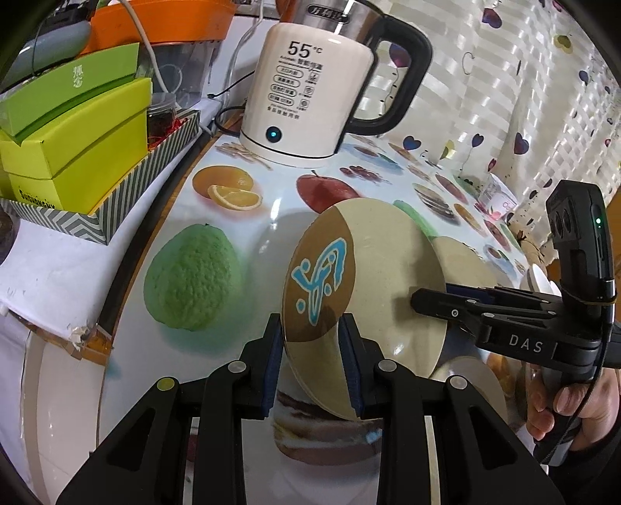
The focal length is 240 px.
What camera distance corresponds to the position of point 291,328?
11.6 centimetres

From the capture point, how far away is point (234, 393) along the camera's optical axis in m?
0.066

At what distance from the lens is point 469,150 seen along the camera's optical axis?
0.492m

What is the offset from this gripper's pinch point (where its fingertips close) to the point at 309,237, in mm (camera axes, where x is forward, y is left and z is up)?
(1, -1, 47)

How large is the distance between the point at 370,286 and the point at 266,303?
75mm

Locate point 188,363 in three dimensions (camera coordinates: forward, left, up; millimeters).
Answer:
(126, 76, -64)

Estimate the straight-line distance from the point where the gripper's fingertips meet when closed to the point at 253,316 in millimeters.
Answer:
48

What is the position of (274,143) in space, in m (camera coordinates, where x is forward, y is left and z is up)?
(0.264, 0.041, 0.143)

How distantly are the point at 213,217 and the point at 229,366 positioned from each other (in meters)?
0.155

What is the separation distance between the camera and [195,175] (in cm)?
22.3

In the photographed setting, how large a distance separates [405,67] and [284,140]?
1.113 ft

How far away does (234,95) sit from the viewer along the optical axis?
1.211ft

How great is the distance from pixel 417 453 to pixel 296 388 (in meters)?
0.112

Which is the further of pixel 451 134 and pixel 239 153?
pixel 451 134

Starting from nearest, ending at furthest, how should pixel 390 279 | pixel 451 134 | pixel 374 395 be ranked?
pixel 374 395 < pixel 390 279 < pixel 451 134

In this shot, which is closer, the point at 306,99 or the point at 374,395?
the point at 374,395

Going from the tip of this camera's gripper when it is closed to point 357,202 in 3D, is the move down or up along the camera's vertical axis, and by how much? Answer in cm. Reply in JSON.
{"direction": "up", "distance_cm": 7.4}

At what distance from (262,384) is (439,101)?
57.4 cm

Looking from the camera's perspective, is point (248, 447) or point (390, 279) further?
point (390, 279)

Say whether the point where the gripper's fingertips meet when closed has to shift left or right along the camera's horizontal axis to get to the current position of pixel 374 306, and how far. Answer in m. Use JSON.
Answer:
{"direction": "right", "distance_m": 0.046}

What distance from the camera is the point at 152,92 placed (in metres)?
0.221

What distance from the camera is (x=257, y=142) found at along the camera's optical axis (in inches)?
10.70

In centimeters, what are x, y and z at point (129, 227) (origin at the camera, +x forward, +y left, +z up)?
(16.8, 16.1, 3.0)

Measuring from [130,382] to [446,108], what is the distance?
65.2 cm

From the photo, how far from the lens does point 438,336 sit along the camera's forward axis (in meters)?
0.162

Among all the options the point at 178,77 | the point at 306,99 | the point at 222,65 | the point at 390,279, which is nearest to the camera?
the point at 390,279

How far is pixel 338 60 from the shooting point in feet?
0.616
